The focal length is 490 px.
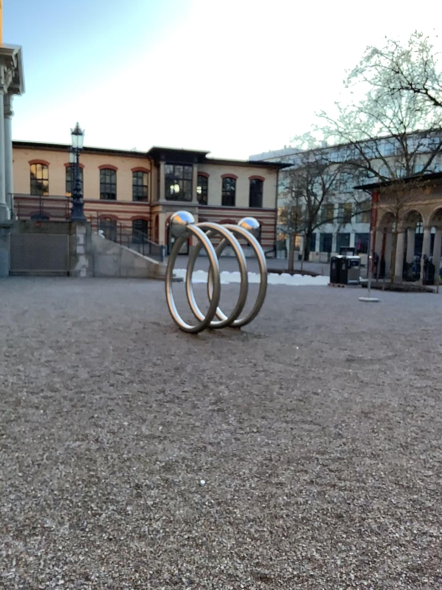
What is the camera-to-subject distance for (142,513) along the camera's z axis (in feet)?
9.45

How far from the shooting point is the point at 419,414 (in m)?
4.76

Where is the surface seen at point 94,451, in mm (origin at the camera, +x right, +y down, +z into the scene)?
(-940, 1220, 3684)

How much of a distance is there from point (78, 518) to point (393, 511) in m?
1.89

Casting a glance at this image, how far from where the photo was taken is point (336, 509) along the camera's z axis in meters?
3.02

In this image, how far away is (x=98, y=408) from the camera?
459 cm

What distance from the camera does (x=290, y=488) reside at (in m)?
3.25

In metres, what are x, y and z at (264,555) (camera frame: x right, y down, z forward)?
(0.23, 1.39, 2.56)

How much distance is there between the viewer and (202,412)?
4.62 metres

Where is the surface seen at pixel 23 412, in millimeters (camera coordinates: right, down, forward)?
(-1776, 1117, 4438)

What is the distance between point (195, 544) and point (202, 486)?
606 millimetres

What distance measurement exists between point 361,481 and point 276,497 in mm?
671

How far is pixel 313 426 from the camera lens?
4406 mm

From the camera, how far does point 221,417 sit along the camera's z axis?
454 centimetres

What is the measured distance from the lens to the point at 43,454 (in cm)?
363
